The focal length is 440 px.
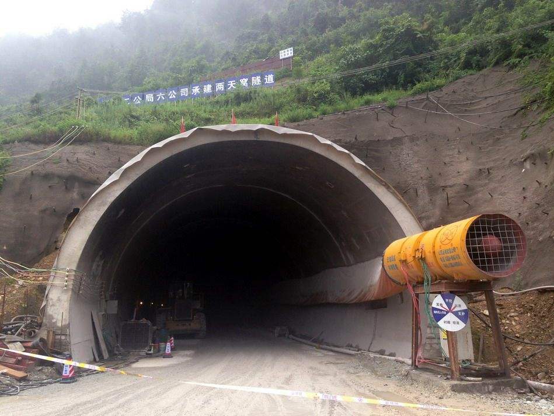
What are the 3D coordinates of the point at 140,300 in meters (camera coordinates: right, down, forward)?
(-5.53, 3.72, 17.96)

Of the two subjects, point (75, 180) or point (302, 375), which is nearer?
point (302, 375)

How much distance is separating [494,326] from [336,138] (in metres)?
13.1

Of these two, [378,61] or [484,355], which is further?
[378,61]

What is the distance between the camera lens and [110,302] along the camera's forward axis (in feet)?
41.9

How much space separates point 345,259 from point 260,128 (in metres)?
5.31

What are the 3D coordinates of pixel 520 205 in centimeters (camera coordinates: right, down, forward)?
(713, -6, 1297)

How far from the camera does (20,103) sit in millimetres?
47800

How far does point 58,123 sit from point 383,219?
56.5 feet

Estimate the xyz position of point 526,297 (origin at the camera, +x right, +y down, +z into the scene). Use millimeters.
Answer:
(5746, 2052, 10215)

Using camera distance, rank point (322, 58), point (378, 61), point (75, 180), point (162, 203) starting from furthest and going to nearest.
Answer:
point (322, 58) > point (378, 61) > point (75, 180) > point (162, 203)

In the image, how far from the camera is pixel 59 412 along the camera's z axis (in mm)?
5768

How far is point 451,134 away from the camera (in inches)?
686

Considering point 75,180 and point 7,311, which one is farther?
point 75,180

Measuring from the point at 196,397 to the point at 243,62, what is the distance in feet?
163

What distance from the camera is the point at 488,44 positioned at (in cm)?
1996

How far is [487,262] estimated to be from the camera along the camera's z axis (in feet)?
22.1

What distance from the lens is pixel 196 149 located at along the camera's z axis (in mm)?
11205

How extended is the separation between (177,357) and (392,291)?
6688mm

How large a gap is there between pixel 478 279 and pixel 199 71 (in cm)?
5320

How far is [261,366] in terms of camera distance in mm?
10477

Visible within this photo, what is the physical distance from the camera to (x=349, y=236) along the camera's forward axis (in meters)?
13.0

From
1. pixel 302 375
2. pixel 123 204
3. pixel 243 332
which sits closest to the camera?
pixel 302 375
